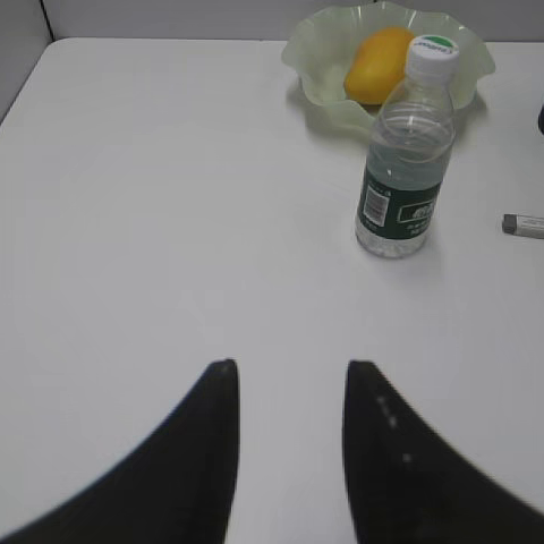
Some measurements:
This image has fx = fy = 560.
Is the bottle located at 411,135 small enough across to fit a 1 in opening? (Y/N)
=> N
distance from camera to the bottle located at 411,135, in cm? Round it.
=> approx. 37 cm
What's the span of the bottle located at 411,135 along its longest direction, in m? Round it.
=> approx. 0.17 m
